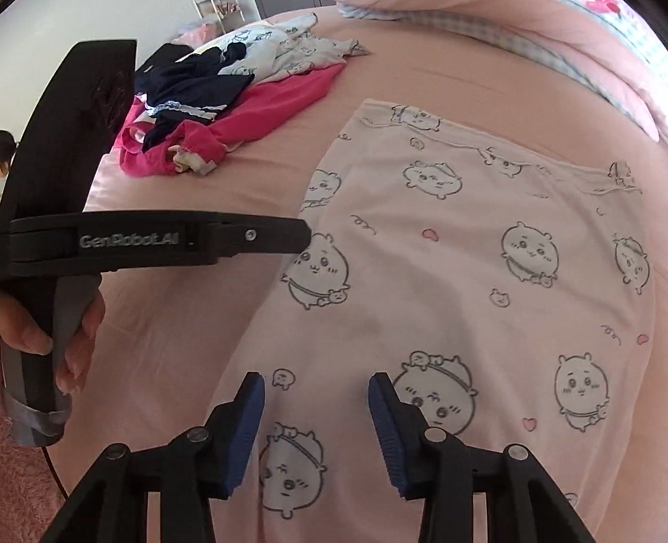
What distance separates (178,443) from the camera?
58 millimetres

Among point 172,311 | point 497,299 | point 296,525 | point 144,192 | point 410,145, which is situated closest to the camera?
point 296,525

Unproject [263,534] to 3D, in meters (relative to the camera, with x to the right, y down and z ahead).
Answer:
(-0.030, 0.114, 0.085)

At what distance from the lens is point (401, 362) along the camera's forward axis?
0.123 m

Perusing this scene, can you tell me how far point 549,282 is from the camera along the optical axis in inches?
5.14

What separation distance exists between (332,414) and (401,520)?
0.058 meters

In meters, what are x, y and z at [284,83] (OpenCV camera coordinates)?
(-0.054, -0.226, 0.287)

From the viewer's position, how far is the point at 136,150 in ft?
0.874

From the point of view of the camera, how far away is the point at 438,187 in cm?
17.3

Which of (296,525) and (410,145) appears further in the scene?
(410,145)

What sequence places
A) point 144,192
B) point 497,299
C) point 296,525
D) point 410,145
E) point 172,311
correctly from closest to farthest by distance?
1. point 296,525
2. point 497,299
3. point 172,311
4. point 410,145
5. point 144,192

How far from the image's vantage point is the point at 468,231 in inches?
6.06

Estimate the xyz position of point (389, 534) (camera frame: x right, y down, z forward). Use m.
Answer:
(0.025, 0.107, 0.080)

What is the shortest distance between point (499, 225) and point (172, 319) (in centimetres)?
20.7

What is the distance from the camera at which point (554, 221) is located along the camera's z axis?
14.8 cm

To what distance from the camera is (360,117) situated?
22.0 centimetres

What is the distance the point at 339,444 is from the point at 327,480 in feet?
0.056

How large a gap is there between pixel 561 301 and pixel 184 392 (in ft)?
0.703

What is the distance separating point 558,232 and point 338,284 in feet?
0.481

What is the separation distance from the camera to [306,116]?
0.257 m

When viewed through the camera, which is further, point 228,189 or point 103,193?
point 103,193

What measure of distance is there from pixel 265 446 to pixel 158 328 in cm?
10.1
